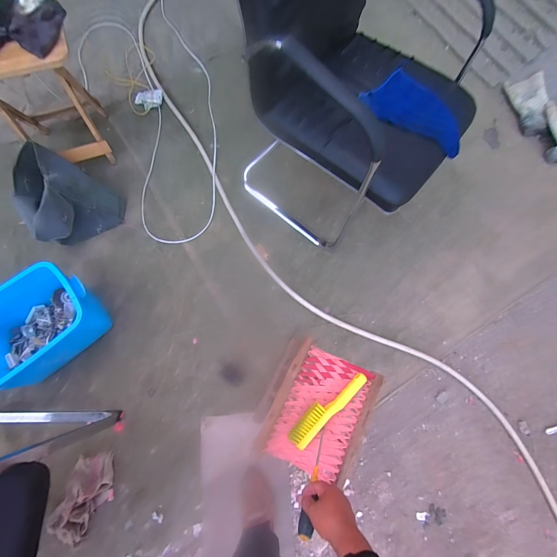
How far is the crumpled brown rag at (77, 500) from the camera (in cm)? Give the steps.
Edge pixels: (109, 451), (63, 543)
Real size across the view ≈ 32.9 cm
Apparent size = √((109 - 63)² + (543 - 451)²) = 103 px
Focal length ≈ 270 px
Distance = focal length × real size / apparent size = 270 × 32.9 / 103 = 86.2 cm
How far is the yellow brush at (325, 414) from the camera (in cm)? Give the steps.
Edge pixels: (360, 372), (292, 443)
Real size across the view ≈ 25.8 cm
Apparent size = √((360 - 292)² + (443 - 372)²) = 98 px
Distance = focal length × real size / apparent size = 270 × 25.8 / 98 = 71.1 cm
